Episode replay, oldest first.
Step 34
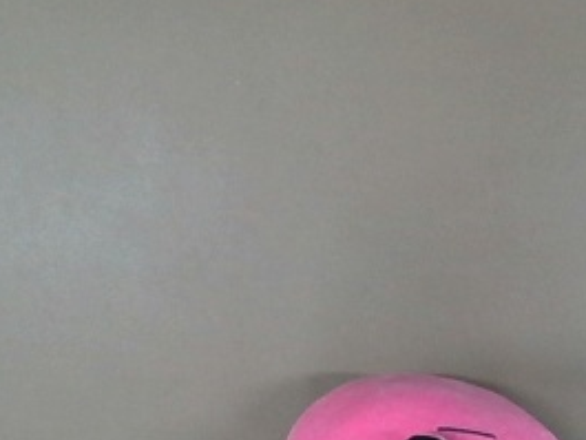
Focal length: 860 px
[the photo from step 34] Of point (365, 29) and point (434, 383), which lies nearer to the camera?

point (434, 383)

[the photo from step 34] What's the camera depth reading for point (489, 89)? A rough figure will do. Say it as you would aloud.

six hundred twenty-eight millimetres

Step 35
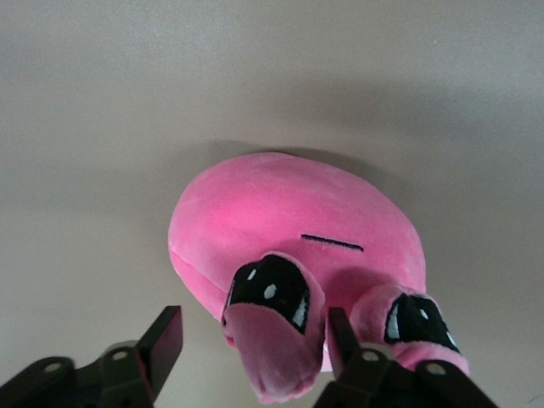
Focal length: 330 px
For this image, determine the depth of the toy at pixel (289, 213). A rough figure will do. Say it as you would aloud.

one hundred seventy-nine millimetres

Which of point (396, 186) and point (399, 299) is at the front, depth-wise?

point (399, 299)

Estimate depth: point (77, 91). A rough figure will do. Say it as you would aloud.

two hundred seventy-two millimetres

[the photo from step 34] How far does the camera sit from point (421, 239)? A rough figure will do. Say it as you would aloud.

six hundred twenty-one millimetres

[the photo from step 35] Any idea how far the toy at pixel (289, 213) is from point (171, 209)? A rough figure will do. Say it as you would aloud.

one hundred seventy-one millimetres

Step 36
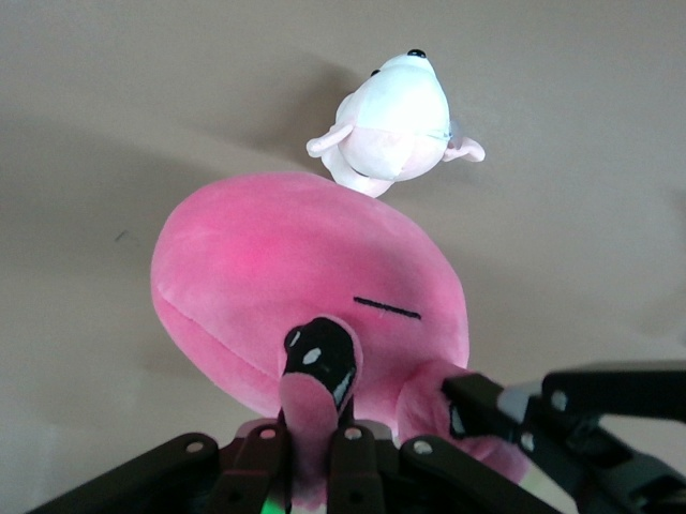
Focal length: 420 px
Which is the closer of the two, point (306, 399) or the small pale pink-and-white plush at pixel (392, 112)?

point (306, 399)

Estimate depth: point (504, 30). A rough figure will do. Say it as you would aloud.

four hundred ninety-seven millimetres

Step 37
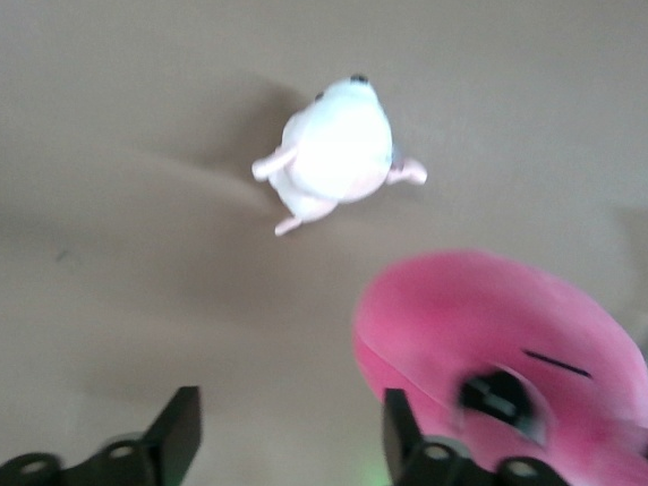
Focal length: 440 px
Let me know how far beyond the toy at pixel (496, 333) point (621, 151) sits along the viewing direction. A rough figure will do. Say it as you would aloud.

three hundred sixty millimetres

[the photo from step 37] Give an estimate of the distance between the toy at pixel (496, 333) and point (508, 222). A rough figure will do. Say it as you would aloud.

three hundred eighty-two millimetres

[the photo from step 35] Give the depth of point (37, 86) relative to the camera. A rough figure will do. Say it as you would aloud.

two hundred seventy millimetres

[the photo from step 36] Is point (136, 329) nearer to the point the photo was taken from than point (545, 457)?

no

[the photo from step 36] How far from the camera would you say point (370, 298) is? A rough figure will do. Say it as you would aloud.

one hundred seventy-six millimetres

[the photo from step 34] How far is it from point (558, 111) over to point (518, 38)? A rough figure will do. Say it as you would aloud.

sixty millimetres

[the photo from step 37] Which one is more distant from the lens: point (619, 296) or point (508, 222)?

point (619, 296)

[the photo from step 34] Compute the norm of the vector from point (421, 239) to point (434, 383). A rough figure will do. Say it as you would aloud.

one hundred thirty-two millimetres

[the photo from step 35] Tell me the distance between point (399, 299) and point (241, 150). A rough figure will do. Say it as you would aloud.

one hundred eighty-eight millimetres

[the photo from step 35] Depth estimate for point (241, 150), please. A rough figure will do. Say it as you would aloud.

two hundred eighty-nine millimetres

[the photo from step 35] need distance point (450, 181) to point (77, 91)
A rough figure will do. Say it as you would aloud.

three hundred thirty-three millimetres

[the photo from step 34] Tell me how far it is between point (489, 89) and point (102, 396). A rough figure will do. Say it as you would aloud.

three hundred fifty-eight millimetres

